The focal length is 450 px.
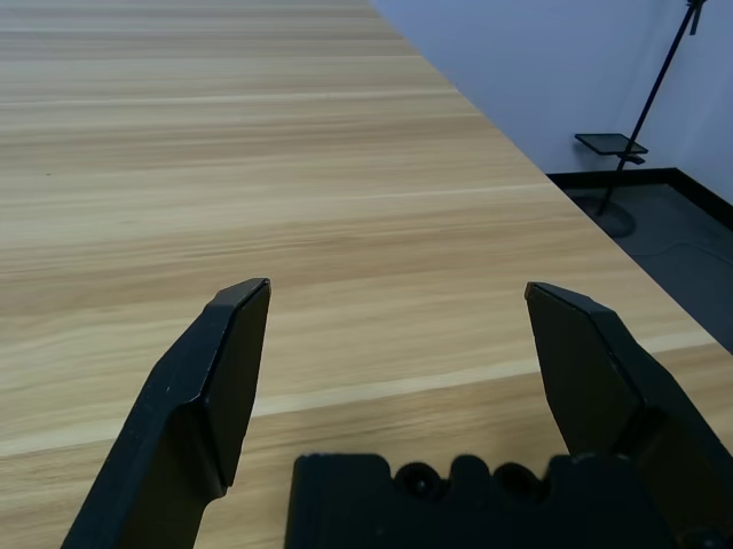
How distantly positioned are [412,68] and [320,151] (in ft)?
0.75

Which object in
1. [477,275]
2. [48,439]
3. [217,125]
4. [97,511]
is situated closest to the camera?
[97,511]

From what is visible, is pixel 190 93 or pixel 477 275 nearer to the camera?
pixel 477 275

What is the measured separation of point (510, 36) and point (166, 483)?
4.641 feet

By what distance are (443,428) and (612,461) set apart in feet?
0.43

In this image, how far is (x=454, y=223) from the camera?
0.30m

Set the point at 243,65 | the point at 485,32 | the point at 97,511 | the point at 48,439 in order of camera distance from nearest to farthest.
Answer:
the point at 97,511
the point at 48,439
the point at 243,65
the point at 485,32

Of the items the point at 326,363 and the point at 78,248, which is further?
the point at 78,248

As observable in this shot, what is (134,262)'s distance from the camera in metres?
0.26

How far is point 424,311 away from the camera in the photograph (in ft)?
0.78

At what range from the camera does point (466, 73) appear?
1275 mm

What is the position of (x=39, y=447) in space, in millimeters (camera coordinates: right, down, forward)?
(-125, 69, 175)

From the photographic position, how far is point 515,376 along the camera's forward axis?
0.20m

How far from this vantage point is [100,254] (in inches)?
10.53

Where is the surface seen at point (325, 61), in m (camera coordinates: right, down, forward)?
(-0.041, -0.254, 0.542)

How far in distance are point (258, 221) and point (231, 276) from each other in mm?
54

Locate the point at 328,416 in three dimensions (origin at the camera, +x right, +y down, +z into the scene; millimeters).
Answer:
(-13, 60, 188)

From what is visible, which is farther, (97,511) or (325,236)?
(325,236)

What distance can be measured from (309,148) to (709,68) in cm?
159.8

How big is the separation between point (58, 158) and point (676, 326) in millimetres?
442

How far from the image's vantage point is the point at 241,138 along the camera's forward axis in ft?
1.26

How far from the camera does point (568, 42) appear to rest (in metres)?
1.27

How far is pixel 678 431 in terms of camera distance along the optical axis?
0.07m
